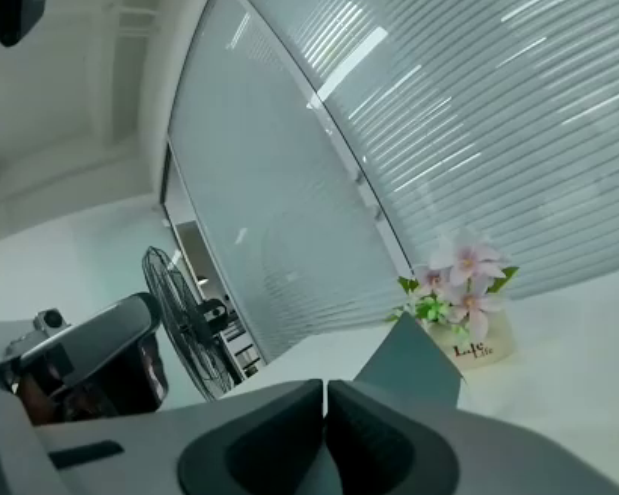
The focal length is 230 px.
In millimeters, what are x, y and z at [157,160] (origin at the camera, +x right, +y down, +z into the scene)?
(-1244, -730, 1664)

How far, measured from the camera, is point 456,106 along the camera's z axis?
350mm

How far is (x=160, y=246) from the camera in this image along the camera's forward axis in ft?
6.288

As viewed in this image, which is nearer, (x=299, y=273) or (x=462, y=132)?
(x=462, y=132)

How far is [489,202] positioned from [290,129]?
56.0 centimetres

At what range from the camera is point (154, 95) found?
142.2 centimetres

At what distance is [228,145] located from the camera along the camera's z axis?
0.899m

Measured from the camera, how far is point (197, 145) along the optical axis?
1098mm

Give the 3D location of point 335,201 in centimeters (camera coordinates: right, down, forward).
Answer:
(7.1, -12.5, 61.1)

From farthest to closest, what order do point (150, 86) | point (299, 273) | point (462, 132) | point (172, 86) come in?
point (150, 86)
point (172, 86)
point (299, 273)
point (462, 132)

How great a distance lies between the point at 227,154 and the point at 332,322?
797mm

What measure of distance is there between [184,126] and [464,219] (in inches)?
55.83

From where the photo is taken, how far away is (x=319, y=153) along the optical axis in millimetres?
606

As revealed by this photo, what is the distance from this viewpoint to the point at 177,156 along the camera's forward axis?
4.394ft

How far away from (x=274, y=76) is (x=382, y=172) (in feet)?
1.583

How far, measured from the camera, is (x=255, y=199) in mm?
863

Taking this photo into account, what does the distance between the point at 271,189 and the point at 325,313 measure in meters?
0.469

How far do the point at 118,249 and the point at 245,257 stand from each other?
155.2 cm

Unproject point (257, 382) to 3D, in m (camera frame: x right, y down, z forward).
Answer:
(-0.155, 0.386, 0.584)

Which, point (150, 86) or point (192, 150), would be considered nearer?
point (192, 150)

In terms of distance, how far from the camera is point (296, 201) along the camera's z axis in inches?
28.14

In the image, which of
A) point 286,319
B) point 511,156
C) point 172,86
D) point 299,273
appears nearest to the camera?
point 511,156
